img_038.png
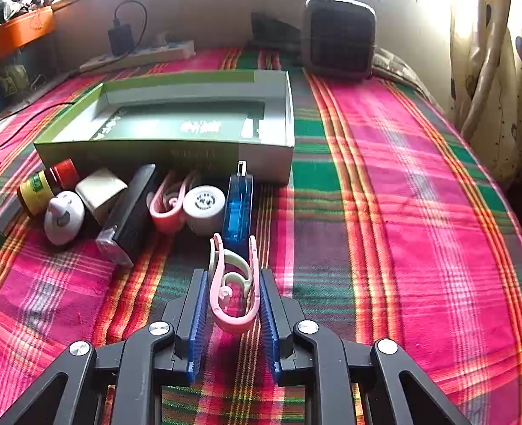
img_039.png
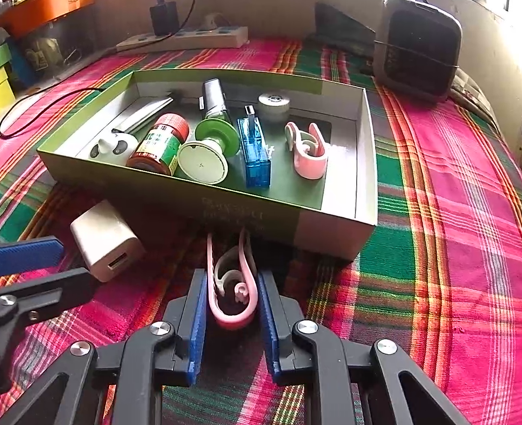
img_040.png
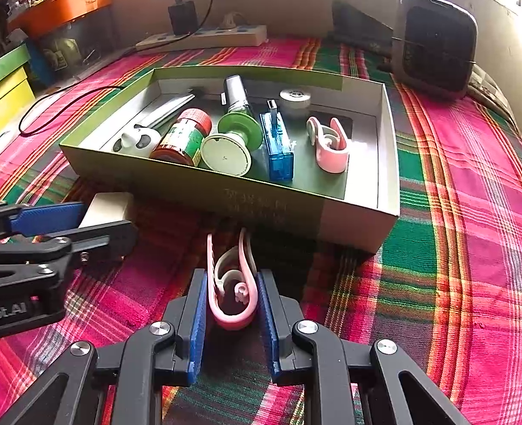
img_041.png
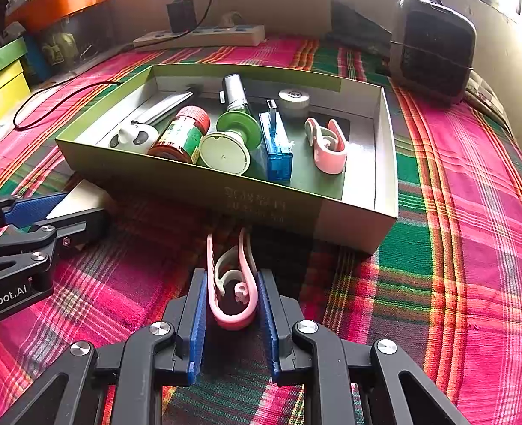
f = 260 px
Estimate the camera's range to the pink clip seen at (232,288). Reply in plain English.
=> Depth: 11.9 cm.
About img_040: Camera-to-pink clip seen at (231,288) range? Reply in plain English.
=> Roughly 11.6 cm from the viewpoint.
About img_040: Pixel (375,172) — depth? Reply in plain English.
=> Roughly 17.4 cm.
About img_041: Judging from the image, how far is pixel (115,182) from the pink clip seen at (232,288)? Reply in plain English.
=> Around 11.8 cm, point to point.
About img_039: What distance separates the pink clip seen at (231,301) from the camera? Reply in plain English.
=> Estimated at 11.6 cm.
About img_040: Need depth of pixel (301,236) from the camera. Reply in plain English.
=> Pixel (301,236) sits about 14.6 cm away.
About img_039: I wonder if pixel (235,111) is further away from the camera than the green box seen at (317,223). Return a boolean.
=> true
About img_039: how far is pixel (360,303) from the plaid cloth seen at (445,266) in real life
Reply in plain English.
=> Estimated: 6.9 cm.
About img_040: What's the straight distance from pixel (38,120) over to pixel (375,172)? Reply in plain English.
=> 47.5 cm or so.
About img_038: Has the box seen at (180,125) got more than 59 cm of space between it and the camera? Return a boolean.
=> false
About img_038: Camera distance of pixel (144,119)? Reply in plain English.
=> The depth is 26.0 cm.
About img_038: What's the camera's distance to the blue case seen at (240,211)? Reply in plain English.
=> Around 15.3 cm.
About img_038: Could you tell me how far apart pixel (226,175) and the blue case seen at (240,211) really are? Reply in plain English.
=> About 5.2 cm, straight-line.
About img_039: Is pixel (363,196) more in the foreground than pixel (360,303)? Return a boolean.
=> false
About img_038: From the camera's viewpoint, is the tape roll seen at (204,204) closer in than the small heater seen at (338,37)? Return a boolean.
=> true
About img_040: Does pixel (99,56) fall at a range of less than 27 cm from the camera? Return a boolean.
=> false
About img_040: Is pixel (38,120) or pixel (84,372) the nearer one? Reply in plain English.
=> Looks like pixel (84,372).
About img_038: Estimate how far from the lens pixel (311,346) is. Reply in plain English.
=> 7.1 cm.
